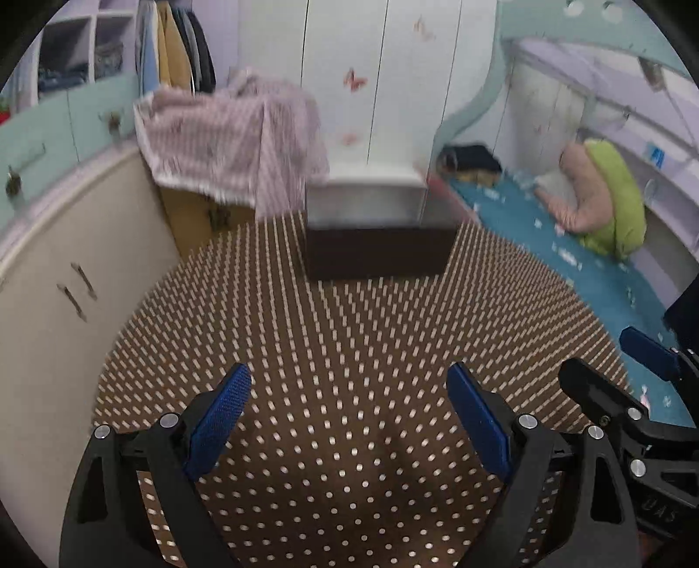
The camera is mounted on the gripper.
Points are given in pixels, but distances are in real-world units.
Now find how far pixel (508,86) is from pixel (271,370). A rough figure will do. Approximately 185 cm
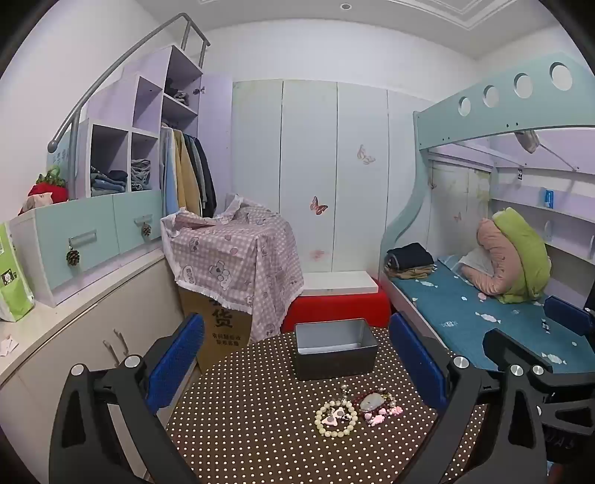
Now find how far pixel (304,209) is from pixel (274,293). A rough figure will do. Approximately 78 cm
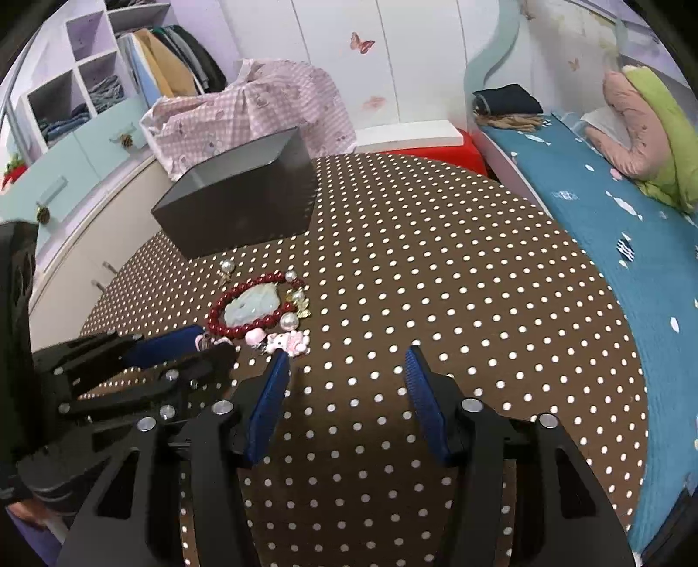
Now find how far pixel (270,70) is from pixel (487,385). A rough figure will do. Approximately 138 cm
